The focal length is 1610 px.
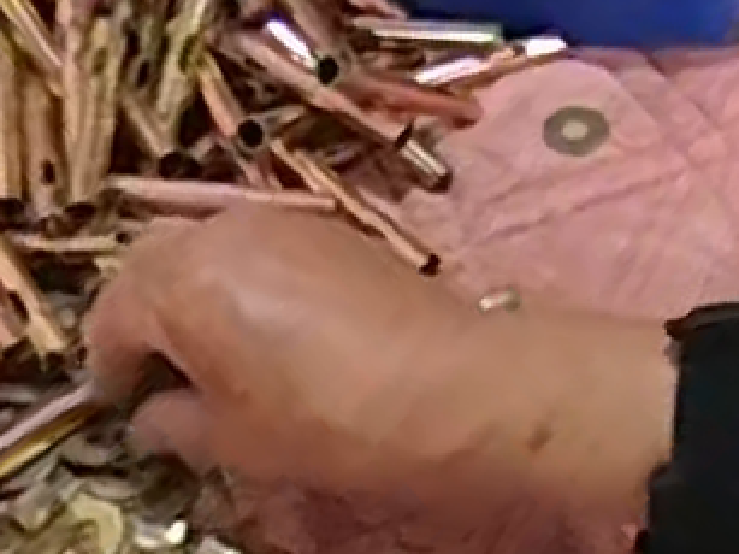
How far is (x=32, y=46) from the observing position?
1.929ft

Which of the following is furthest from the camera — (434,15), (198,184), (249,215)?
(434,15)

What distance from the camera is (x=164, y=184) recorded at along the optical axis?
54.4 centimetres

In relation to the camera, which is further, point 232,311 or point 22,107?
point 22,107

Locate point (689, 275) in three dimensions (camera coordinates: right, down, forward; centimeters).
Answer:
(10.7, 0.0, 53.1)

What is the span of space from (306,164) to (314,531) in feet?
0.481

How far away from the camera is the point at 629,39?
24.24 inches

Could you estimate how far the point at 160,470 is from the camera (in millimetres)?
492

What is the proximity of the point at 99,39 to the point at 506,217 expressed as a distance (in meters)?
0.156

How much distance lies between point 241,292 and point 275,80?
171 millimetres

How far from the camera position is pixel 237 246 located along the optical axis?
0.423 m

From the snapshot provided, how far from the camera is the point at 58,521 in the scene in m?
0.481

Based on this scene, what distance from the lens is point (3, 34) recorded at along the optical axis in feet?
1.940

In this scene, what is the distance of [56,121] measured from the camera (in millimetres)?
568

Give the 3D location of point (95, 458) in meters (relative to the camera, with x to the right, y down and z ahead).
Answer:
(-0.082, 0.055, 0.497)

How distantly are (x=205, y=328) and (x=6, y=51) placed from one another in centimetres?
21.0

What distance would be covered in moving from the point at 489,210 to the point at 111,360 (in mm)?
158

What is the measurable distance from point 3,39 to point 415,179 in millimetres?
156

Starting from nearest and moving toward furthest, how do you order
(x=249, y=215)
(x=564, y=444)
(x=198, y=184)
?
(x=564, y=444) < (x=249, y=215) < (x=198, y=184)

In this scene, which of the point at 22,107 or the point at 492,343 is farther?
the point at 22,107

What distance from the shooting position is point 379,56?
625 millimetres

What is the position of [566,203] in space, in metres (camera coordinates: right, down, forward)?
(0.070, -0.026, 0.564)

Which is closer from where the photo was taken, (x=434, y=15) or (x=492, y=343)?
(x=492, y=343)
